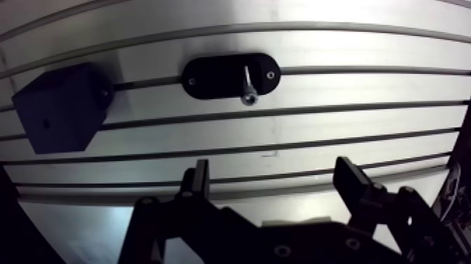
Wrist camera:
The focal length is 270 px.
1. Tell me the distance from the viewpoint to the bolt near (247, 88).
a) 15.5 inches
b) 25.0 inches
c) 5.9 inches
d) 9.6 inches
d)
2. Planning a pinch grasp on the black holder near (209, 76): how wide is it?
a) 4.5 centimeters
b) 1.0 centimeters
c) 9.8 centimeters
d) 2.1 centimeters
a)
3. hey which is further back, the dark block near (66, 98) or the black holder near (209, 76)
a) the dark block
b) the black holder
b)
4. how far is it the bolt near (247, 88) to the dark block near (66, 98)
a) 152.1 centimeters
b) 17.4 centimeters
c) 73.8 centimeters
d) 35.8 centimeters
b)
